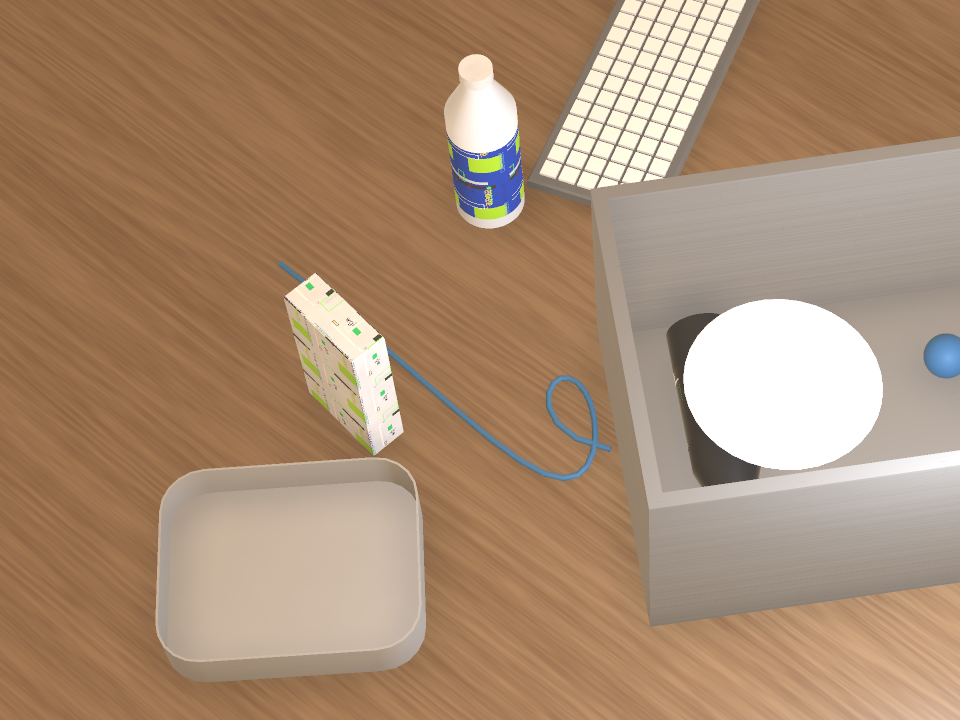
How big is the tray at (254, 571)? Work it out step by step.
Physical size ≈ 22.8 cm
Opposite edges: (157, 578), (423, 561)
Size in the image = sqrt((423 - 157)^2 + (578 - 561)^2) = 267 px
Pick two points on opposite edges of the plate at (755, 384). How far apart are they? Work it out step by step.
Physical size ≈ 16.9 cm
Opposite edges: (684, 384), (882, 384)
Size in the image = 882 - 684 = 198 px
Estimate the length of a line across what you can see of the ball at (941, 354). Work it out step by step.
Physical size ≈ 3.8 cm
Opposite edges: (941, 334), (941, 377)
Size in the image = 377 - 334 = 43 px
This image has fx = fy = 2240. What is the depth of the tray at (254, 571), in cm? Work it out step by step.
Distance from the camera = focal length * physical size / size in the image = 2240 * 22.8 / 267 = 191.3 cm
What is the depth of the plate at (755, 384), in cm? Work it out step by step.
Distance from the camera = focal length * physical size / size in the image = 2240 * 16.9 / 198 = 191.2 cm
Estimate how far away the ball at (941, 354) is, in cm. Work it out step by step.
Distance from the camera = focal length * physical size / size in the image = 2240 * 3.8 / 43 = 198.0 cm
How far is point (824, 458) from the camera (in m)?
1.880
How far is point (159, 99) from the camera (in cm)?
221.4
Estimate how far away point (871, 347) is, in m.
2.012
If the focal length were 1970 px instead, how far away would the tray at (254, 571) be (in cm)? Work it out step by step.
Distance from the camera = focal length * physical size / size in the image = 1970 * 22.8 / 267 = 168.2 cm
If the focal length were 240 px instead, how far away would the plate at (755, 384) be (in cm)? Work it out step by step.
Distance from the camera = focal length * physical size / size in the image = 240 * 16.9 / 198 = 20.5 cm
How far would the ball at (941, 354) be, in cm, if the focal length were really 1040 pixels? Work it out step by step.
Distance from the camera = focal length * physical size / size in the image = 1040 * 3.8 / 43 = 91.9 cm
